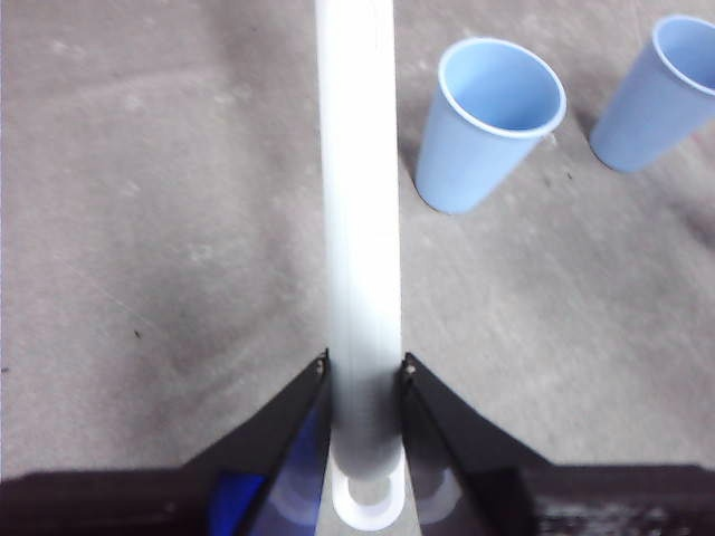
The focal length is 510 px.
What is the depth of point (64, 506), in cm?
5.3
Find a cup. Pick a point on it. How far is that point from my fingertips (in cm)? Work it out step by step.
Where the fingertips would meet: at (365, 371), depth ≈ 13.3 cm
Cup: at (499, 99), depth ≈ 37.1 cm
Forward = object depth - fingertip depth = 37.1 - 13.3 = 23.8 cm
Right of the fingertips ≈ 9.8 cm
Down from the fingertips ≈ -15.1 cm
Total distance = sqrt(forward^2 + right^2 + down^2) = sqrt(23.8^2 + 9.8^2 + (-15.1)^2) = 29.8 cm
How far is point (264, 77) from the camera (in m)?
0.434
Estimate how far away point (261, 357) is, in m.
0.323
